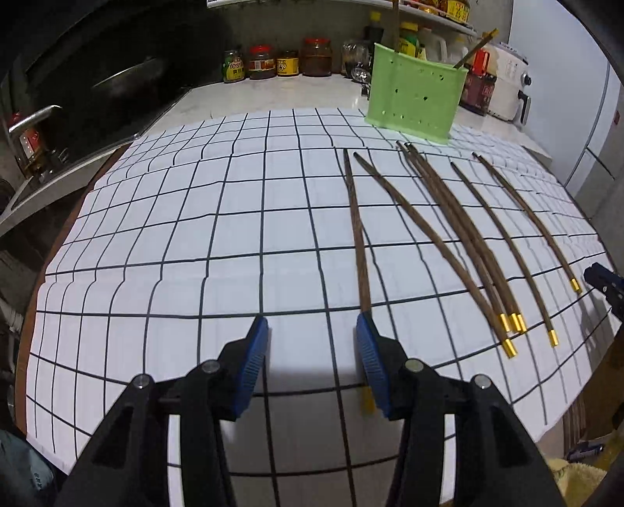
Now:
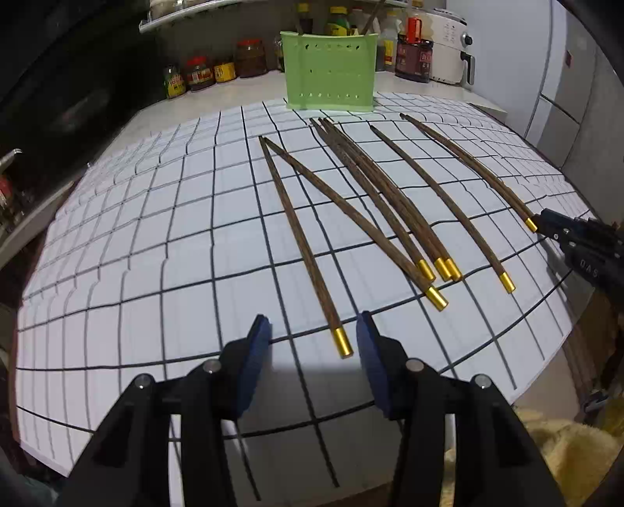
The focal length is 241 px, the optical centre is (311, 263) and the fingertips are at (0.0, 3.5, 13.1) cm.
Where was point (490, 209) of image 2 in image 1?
[545, 268]
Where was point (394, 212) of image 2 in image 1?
[482, 263]
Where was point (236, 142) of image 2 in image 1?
[323, 149]
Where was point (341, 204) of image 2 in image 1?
[441, 248]
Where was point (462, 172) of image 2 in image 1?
[526, 227]
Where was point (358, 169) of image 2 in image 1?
[450, 210]
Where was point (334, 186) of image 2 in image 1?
[432, 226]
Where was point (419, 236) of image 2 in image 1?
[500, 290]
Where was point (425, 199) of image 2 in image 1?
[500, 252]
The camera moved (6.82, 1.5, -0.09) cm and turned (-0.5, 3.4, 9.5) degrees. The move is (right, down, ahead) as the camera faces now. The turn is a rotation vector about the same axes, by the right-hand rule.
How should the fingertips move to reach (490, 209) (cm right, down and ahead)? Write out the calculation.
Match in image 1: (545, 268)
Lens distortion: too large to triangulate
Depth by eye ≈ 18.3 cm
Right of the camera ≈ 17.5 cm
Down from the camera ≈ -5.3 cm
Offset = (right, down, depth) - fingertips = (17.5, -5.3, 18.3) - (0.0, 3.5, 13.1) = (17.5, -8.8, 5.2) cm
Would closing now pinch that exact spot? no
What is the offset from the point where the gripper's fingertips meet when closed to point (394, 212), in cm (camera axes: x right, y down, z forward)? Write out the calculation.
Match in image 1: (482, 263)
Lens distortion: too large to triangulate
Depth by eye ≈ 17.9 cm
Right of the camera ≈ 6.5 cm
Down from the camera ≈ -4.0 cm
Offset = (right, down, depth) - fingertips = (6.5, -4.0, 17.9) - (0.0, 3.5, 13.1) = (6.5, -7.5, 4.8) cm
Would closing now pinch that exact spot? no
